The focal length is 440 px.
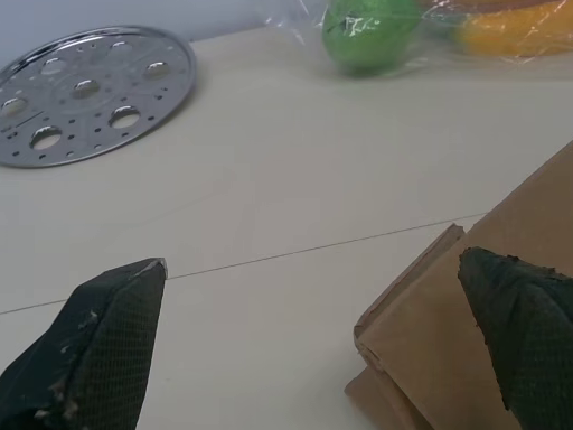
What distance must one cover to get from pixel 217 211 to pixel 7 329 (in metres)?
0.135

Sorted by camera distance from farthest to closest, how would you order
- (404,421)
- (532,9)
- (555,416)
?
1. (532,9)
2. (404,421)
3. (555,416)

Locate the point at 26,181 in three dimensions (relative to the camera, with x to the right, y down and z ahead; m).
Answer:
(-0.207, -0.026, 0.348)

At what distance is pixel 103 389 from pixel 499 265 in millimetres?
76

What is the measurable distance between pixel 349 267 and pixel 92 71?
1.162 ft

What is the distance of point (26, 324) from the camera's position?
0.762 ft

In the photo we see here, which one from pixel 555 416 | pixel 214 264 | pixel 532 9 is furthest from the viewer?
pixel 532 9

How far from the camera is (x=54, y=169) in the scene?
0.354 metres

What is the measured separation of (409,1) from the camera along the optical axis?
350 millimetres

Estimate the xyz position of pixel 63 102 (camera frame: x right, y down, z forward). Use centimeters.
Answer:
(-20.9, -10.5, 41.2)

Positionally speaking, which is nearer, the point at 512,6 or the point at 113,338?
the point at 113,338

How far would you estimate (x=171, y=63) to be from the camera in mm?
439

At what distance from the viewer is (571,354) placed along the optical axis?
6.5cm

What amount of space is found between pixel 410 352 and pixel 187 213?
20.9 centimetres

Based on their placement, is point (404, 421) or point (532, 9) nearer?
point (404, 421)

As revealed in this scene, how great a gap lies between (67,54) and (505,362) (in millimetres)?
520

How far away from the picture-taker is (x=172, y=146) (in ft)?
1.155

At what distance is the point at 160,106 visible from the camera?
391mm

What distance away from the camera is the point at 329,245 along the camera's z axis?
0.787 feet

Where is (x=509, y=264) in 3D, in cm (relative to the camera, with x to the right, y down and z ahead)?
(4.4, 1.0, 8.6)

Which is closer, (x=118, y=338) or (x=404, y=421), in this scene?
(x=118, y=338)

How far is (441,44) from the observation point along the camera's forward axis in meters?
0.364

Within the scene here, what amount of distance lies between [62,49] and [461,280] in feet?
1.690
